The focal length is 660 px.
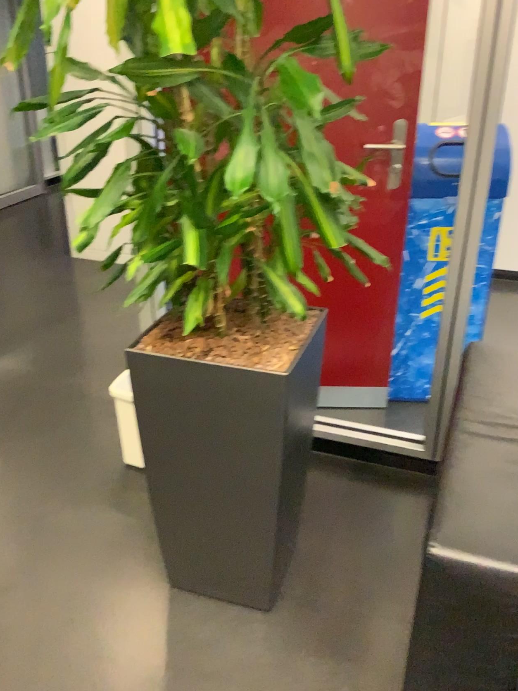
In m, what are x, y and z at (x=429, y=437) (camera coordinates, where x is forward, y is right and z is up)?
(2.36, 0.61, -0.33)

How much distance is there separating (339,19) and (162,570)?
4.79ft

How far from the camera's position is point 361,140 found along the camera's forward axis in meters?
2.25

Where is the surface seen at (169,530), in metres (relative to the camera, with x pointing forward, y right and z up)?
(1.75, -0.24, -0.49)

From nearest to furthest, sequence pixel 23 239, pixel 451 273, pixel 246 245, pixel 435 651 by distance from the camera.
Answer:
pixel 435 651
pixel 246 245
pixel 451 273
pixel 23 239

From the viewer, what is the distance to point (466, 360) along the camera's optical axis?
185 centimetres

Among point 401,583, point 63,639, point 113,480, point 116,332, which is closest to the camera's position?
point 63,639

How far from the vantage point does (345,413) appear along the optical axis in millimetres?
2677

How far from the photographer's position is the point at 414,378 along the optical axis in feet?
8.93

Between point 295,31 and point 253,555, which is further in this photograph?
point 253,555

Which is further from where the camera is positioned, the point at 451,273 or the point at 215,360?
the point at 451,273

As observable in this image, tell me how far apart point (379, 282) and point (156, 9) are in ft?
5.06

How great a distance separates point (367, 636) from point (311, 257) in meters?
0.97

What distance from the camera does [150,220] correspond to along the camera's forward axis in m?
1.39

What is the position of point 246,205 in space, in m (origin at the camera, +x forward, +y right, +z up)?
(1.38, -0.03, 0.29)

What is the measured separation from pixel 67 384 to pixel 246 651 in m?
1.57

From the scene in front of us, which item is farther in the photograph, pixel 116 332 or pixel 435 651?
pixel 116 332

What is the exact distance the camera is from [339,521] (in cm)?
209

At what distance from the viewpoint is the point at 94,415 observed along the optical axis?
264 centimetres

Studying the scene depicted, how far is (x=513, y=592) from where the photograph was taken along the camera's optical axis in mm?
1054

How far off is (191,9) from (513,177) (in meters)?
3.17

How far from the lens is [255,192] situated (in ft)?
4.08

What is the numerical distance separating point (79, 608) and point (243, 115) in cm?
133
